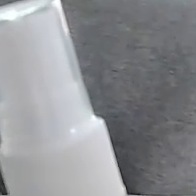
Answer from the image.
### Tell me the distance from the viewpoint to the point at [194, 94]. No need to be exact.
The camera is 0.43 m from the point at [194, 94].

### what depth is the point at [154, 0] at
No need to be exact.
It's 0.41 m away.

### For this image, determine the depth of the point at [117, 93]. No need to be exact.
0.43 m or so.

### Distance between the point at [177, 56] and the point at [117, 93] please
No need to be exact.
roughly 0.06 m

### how far away is the point at [177, 56] from the camera in this shot
No need to be exact.
0.42 m from the camera.

### distance from camera to the point at [146, 192]? No need to be exact.
Close to 0.45 m.

### How far away does the point at [152, 146] sit from the point where this was shot? No need to be exact.
It's roughly 0.44 m from the lens.

### Give the depth of the point at [186, 100] relative to the camera. No need to be exact.
Close to 0.43 m.

